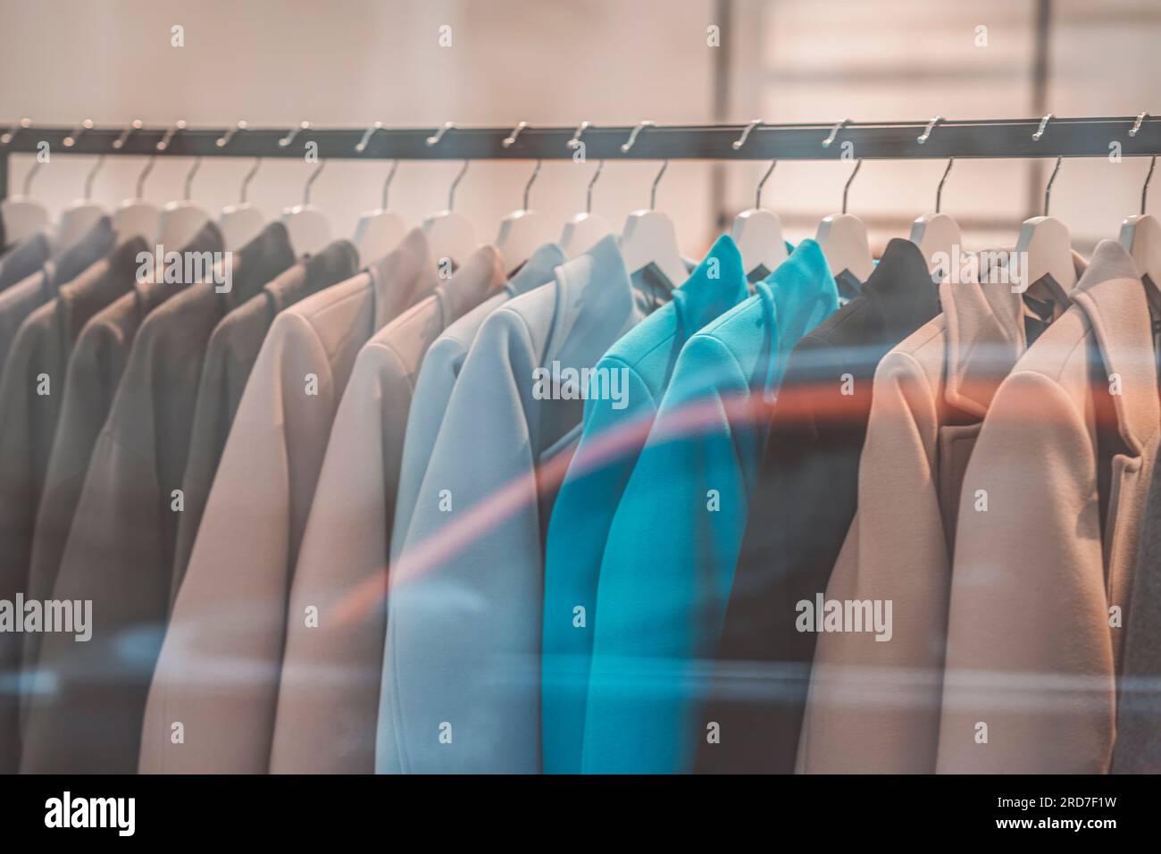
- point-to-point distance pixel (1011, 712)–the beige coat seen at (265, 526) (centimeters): 77
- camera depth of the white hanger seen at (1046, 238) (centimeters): 153
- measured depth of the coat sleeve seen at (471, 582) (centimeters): 147
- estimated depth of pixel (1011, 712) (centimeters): 134
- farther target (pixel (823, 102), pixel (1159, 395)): pixel (823, 102)
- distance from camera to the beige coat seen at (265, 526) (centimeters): 152
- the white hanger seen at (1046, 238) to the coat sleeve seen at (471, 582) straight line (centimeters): 70
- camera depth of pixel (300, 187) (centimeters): 195
